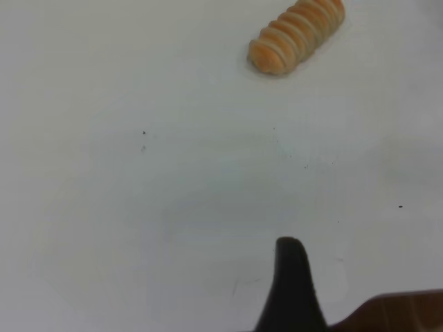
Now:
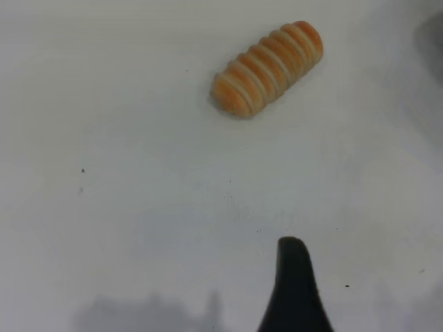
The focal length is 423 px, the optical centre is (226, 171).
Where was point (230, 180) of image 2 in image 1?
[273, 128]
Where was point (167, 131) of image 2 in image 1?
[212, 94]
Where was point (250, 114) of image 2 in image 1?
[285, 69]
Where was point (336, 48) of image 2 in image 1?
[358, 13]
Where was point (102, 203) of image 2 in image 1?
[162, 155]
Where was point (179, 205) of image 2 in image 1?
[229, 151]
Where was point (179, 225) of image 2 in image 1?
[231, 168]
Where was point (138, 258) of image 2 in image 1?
[197, 197]
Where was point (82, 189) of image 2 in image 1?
[144, 146]
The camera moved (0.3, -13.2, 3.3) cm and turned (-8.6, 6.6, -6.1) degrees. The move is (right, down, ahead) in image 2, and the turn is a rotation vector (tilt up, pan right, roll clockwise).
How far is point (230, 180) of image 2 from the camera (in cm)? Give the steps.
Match in image 1: (273, 128)
Lens distortion: small
Corrected for the turn = (273, 128) rotated by (8.6, -6.6, 6.1) degrees = (232, 66)
Shift in y = 66 - 180 = -114 px
Pixels from centre = 66 - 171 = -105 px
Depth = (focal length * move down - pixels from centre * move ahead) / shift = (423 * (-13.2) - (-105) * 3.3) / (-114) = (-5583.6 - (-346.5)) / (-114) = -5237.1 / (-114) = 45.9 cm
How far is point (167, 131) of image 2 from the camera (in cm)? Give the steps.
Match in image 1: (212, 94)
Lens distortion: small
Corrected for the turn = (212, 94) rotated by (8.6, -6.6, 6.1) degrees = (173, 21)
Shift in y = 21 - 131 = -110 px
Pixels from centre = 21 - 171 = -150 px
Depth = (focal length * move down - pixels from centre * move ahead) / shift = (423 * (-13.2) - (-150) * 3.3) / (-110) = (-5583.6 - (-495)) / (-110) = -5088.6 / (-110) = 46.3 cm
